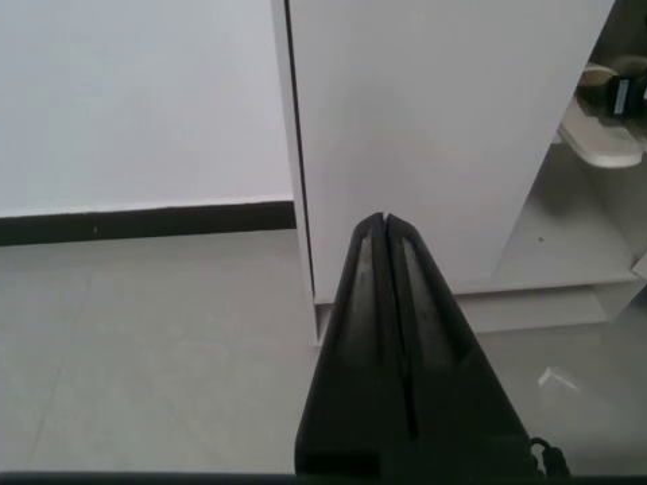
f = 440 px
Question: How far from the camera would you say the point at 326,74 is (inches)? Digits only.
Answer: 14.7

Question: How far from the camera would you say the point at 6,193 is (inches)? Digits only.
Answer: 32.0

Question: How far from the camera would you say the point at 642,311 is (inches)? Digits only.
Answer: 30.9

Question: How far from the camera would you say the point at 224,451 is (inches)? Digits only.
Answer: 26.0

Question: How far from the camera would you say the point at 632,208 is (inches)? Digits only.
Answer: 26.5

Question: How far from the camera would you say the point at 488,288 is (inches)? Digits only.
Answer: 25.5

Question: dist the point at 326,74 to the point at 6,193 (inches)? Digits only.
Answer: 28.5

